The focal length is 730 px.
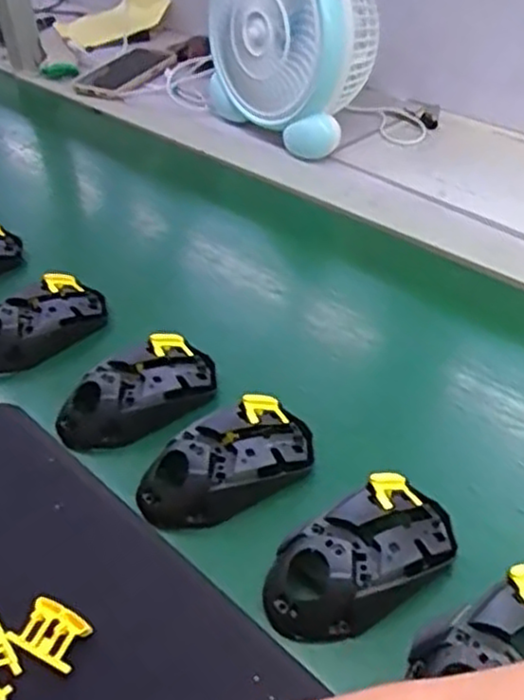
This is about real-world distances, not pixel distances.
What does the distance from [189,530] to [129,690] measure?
9.8 cm

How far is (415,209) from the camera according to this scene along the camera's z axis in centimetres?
75.7

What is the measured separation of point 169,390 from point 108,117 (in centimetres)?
64.8

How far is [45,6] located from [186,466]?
1.300 meters

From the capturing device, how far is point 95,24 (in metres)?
1.249

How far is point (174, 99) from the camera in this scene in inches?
39.75

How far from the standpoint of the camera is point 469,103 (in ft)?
3.110

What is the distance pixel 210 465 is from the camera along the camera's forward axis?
46.6cm

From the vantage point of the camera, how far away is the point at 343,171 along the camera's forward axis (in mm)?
839

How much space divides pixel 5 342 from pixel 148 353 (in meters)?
0.121

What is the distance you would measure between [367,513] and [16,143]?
2.848 feet

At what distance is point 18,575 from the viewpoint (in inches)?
17.30

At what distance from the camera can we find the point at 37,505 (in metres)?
0.467

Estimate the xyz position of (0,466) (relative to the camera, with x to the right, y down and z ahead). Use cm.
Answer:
(-16.7, 7.3, 48.6)

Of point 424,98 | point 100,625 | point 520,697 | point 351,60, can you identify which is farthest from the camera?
point 424,98

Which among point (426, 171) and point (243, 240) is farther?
point (243, 240)

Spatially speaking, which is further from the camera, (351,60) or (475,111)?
(475,111)

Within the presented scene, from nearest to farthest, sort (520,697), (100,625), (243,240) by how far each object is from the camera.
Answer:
(520,697) → (100,625) → (243,240)

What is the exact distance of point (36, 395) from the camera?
60.4cm

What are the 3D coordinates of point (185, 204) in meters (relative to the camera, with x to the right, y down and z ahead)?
(-0.127, -0.244, 1.216)

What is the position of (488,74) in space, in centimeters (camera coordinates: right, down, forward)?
(29.5, -35.9, 91.4)

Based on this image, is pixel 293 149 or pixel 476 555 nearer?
pixel 476 555

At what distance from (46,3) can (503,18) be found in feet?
3.181
